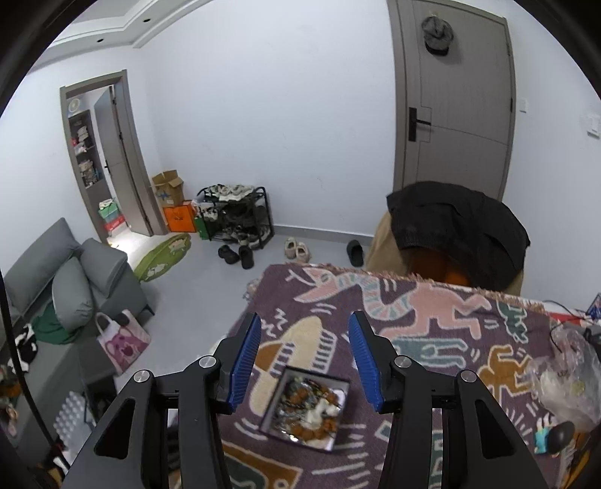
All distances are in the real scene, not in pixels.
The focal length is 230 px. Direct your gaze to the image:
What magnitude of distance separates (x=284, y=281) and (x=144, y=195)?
2.514 m

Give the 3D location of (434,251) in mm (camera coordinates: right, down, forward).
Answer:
(376, -22, 596)

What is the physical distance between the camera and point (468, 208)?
1.787ft

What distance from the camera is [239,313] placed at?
145.6cm

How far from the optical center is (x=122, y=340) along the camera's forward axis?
3.461 feet

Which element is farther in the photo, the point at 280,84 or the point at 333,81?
the point at 280,84

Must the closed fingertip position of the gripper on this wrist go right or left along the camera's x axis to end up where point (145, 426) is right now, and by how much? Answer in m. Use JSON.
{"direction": "left", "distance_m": 0.051}

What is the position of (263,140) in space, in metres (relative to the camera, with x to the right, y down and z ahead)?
(-0.321, -0.921, 1.623)

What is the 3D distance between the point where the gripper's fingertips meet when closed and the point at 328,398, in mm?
259

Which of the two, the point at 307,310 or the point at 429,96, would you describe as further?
the point at 429,96

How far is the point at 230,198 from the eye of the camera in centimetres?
176.4

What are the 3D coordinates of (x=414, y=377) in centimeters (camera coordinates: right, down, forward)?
(4.0, 4.3, 7.0)

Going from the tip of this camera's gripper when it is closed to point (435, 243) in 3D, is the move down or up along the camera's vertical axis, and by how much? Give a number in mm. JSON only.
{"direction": "up", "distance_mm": 80}

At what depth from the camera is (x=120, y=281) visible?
1109 millimetres

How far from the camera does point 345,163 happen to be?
1.557 metres

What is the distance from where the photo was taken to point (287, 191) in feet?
6.060

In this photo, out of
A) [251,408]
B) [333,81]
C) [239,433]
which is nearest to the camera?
[239,433]

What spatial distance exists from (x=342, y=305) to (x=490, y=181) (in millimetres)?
1595

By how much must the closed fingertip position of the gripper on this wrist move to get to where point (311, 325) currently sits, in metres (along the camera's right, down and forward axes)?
(0.013, 0.098, 0.325)

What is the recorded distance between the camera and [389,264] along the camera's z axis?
646mm

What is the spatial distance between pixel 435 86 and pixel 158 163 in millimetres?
2709

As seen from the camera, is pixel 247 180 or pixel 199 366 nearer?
pixel 199 366

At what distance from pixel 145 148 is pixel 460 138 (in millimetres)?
2908

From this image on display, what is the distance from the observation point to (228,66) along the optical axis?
1268 millimetres

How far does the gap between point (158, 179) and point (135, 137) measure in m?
0.576

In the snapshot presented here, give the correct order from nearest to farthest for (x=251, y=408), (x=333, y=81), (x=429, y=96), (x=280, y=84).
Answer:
(x=251, y=408), (x=429, y=96), (x=333, y=81), (x=280, y=84)

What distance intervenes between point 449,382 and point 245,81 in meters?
1.952
